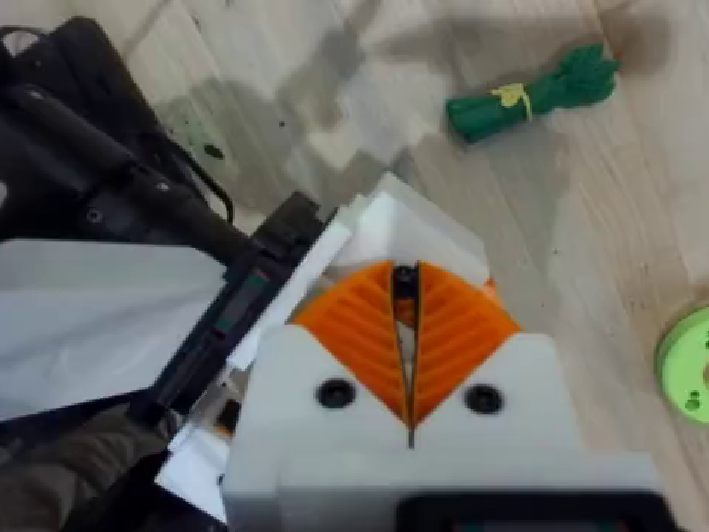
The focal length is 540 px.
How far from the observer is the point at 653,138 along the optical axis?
1.079 feet

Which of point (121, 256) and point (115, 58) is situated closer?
point (121, 256)

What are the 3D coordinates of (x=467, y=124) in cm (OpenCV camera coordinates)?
(7.0, -8.7, 32.7)

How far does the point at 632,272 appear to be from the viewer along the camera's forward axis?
0.36 meters

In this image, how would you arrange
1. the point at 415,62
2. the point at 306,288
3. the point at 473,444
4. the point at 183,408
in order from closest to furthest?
the point at 473,444 < the point at 306,288 < the point at 183,408 < the point at 415,62

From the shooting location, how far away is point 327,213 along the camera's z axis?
38.8 cm

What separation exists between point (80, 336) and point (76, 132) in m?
0.09

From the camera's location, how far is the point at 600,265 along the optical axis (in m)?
0.36

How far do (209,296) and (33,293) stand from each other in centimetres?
6.1

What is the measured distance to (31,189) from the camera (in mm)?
197

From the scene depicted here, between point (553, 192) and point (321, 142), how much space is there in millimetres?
160

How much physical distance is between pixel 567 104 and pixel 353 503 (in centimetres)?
29.3

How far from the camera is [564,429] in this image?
11.8 cm

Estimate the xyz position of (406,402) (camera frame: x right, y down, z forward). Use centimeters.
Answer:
(1.3, 3.4, 13.4)

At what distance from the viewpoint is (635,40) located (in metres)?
0.31

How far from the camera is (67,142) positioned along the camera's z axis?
206 mm

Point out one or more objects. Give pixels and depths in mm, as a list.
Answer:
- dark-green vegetable (531, 96): 315 mm

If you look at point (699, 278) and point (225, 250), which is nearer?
point (225, 250)
